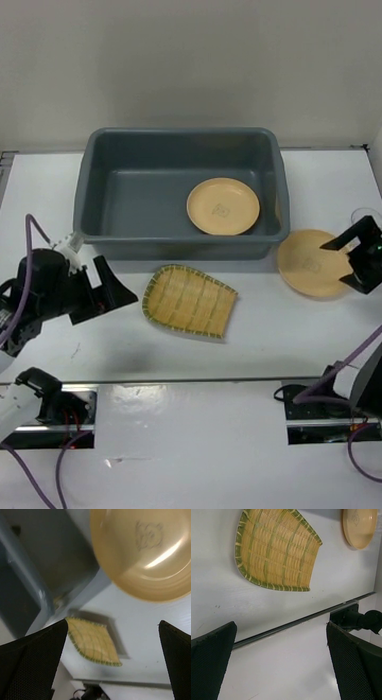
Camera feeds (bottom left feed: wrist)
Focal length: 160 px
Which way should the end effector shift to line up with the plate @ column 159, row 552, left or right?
Right.

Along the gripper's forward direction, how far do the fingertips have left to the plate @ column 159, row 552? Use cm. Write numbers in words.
Twelve centimetres.

